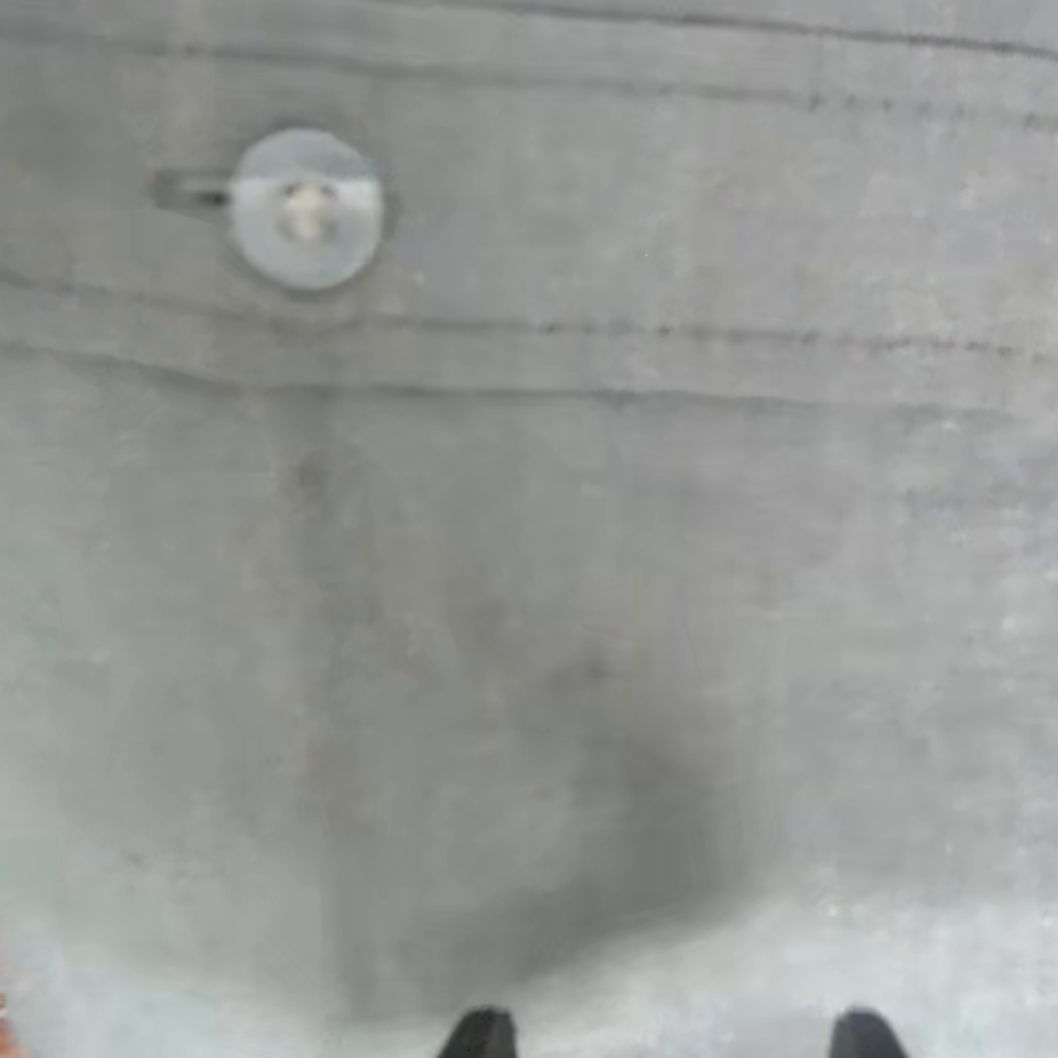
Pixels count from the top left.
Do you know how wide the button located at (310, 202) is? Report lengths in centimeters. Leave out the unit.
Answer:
1.3
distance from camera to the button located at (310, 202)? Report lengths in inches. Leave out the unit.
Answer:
3.6
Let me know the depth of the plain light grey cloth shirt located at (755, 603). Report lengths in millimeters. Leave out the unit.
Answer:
107
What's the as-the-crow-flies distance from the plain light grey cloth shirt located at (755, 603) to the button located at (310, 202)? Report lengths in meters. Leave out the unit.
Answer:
0.053
